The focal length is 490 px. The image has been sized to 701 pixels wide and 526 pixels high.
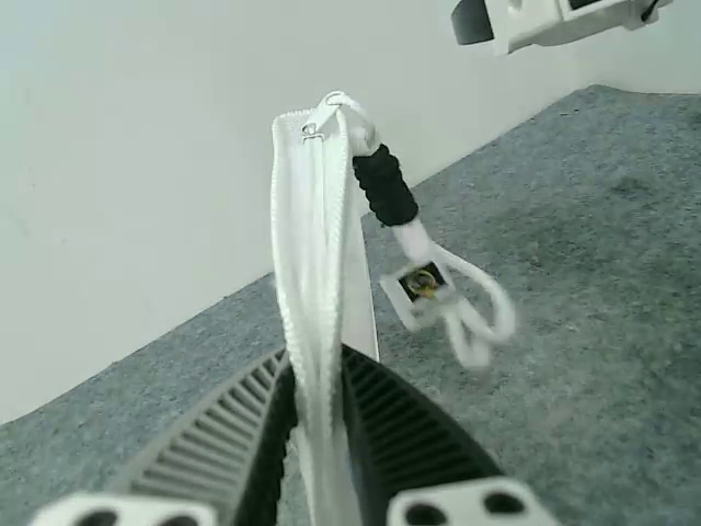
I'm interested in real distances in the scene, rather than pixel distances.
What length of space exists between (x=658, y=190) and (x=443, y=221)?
156 millimetres

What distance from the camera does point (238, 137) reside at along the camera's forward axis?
1.497 ft

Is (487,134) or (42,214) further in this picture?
(487,134)

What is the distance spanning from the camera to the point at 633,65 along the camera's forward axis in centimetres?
53.6

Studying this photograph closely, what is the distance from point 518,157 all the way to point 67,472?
437 millimetres

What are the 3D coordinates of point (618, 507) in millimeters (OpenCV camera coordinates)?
(116, 105, 214)

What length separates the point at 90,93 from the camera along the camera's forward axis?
40.2 centimetres

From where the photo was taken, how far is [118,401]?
0.367m

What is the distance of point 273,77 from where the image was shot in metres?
0.458

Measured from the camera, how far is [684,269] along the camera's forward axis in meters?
0.298

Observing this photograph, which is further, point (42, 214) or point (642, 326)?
point (42, 214)

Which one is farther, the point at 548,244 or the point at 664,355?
the point at 548,244

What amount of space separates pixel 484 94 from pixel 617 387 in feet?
1.294

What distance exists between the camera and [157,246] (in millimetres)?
445

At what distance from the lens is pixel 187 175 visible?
0.445 metres

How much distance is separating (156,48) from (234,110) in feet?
0.257

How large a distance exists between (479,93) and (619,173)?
0.213 m

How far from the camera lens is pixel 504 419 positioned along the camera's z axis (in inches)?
10.27

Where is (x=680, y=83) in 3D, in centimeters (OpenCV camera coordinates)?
(32.6, -17.9, 48.7)

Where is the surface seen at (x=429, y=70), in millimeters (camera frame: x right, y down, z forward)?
(85, -204, 520)

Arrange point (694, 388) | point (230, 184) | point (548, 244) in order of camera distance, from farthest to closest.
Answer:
point (230, 184) > point (548, 244) > point (694, 388)

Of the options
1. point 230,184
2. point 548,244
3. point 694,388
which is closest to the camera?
point 694,388

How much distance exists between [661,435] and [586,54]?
0.504m
